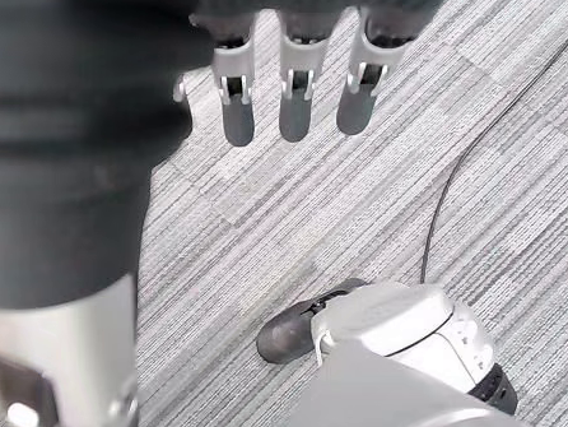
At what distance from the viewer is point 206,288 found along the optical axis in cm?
53.7

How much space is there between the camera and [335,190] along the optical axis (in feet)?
1.898

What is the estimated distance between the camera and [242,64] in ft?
0.495

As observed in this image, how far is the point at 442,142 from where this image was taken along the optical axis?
60.1 cm

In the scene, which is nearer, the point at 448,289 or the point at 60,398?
the point at 60,398

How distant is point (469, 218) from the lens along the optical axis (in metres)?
0.577

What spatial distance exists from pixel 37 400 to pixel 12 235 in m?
0.038

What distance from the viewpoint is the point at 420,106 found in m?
0.613

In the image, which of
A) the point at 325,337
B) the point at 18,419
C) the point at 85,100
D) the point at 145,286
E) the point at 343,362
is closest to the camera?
the point at 85,100

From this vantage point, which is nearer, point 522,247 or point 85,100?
point 85,100

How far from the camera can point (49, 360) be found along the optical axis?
0.220 ft

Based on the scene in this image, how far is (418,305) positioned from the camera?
0.894ft

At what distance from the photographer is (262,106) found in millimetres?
607

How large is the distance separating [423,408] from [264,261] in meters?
0.398

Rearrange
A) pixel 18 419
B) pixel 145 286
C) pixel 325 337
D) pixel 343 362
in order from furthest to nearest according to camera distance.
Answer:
1. pixel 145 286
2. pixel 325 337
3. pixel 343 362
4. pixel 18 419

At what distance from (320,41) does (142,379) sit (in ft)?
1.624

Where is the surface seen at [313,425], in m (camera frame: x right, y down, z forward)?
(0.014, 0.098, 0.184)

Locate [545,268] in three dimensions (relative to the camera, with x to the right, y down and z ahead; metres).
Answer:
(0.327, 0.072, 0.569)

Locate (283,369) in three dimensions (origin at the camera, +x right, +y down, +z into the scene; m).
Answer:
(-0.001, 0.202, 0.514)

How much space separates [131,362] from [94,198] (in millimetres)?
43

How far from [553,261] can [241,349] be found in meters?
0.414

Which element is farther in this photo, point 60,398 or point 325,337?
point 325,337

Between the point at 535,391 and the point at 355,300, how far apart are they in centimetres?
31.2
